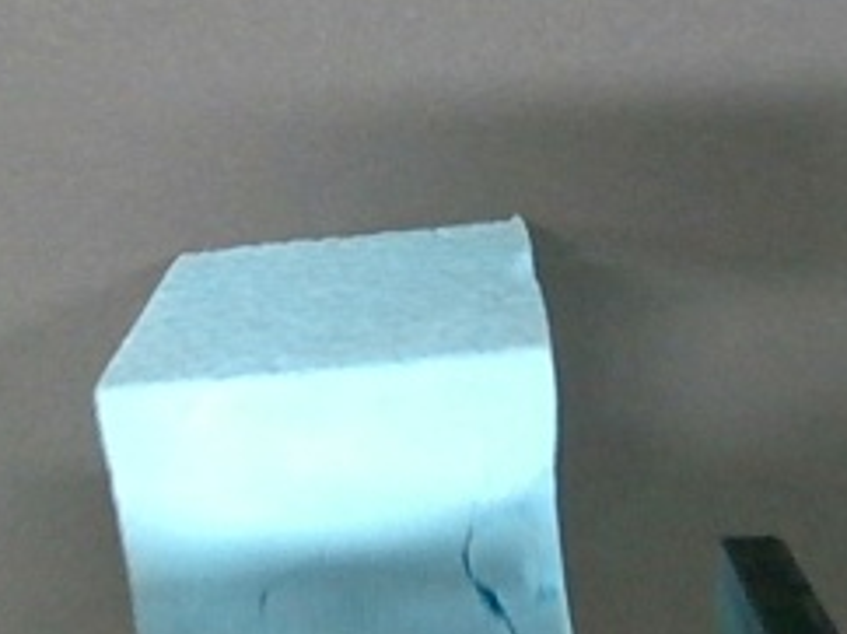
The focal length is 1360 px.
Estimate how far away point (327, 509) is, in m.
0.165
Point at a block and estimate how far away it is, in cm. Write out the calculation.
Location: (323, 415)
Endpoints: (124, 546), (556, 505)
Span in the image = √((556 − 124)² + (546 − 505)²) = 434 px
Physical span ≈ 5.4 cm
Depth = focal length × physical span / span in the image = 1360 × 5.4 / 434 = 16.9 cm
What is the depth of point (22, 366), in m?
0.227
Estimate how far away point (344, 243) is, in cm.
21.7
